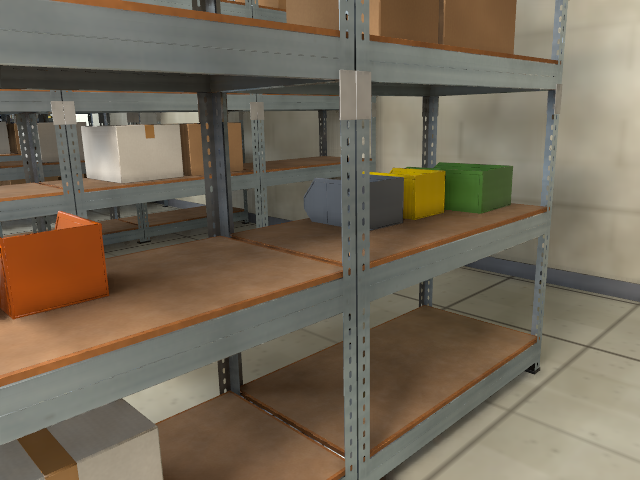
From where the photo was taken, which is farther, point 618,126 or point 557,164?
point 557,164

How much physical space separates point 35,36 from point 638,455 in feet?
5.012

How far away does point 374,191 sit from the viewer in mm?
1339

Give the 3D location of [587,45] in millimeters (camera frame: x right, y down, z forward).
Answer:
(1186, -863, 2346)

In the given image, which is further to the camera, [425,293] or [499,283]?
[499,283]

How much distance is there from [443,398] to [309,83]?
86.3cm

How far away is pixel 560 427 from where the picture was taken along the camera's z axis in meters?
1.438

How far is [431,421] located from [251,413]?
44.8 centimetres

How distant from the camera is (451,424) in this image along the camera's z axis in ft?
4.559

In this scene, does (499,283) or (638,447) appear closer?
(638,447)

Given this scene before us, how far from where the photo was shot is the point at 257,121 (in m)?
2.601

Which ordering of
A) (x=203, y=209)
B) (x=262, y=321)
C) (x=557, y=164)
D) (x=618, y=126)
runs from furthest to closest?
1. (x=203, y=209)
2. (x=557, y=164)
3. (x=618, y=126)
4. (x=262, y=321)

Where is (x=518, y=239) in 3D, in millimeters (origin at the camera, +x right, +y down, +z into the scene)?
(566, -1, 1507)

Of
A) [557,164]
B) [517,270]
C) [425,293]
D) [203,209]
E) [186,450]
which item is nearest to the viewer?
[186,450]

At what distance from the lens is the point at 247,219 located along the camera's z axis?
14.191 ft

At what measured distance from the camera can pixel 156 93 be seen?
2216 mm

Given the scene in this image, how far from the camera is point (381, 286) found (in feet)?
3.576

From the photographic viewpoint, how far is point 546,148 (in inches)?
63.57

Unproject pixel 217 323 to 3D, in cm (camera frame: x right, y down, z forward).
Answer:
(-15.8, 12.8, 81.4)

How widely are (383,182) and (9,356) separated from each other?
933 mm

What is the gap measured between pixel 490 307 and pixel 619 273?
635mm

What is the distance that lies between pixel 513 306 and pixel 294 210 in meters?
1.999

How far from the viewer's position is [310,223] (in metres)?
1.463
